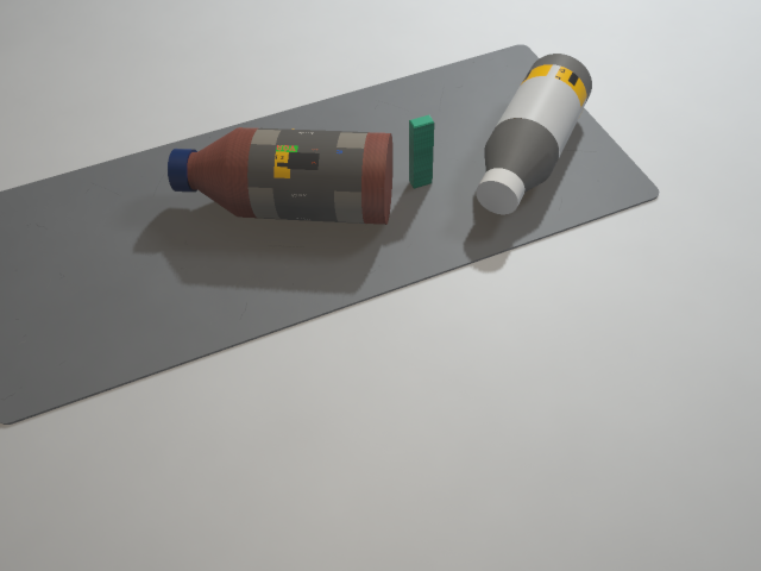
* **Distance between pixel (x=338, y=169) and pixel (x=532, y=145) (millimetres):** 132 mm
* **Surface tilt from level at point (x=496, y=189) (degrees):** 90 degrees
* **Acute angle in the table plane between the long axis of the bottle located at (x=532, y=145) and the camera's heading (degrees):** 30 degrees
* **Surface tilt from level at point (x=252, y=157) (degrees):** 26 degrees
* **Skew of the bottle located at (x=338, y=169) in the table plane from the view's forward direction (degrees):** 81 degrees
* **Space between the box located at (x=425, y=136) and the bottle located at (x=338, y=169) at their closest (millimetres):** 12 mm
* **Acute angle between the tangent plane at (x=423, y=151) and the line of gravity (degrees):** 0 degrees
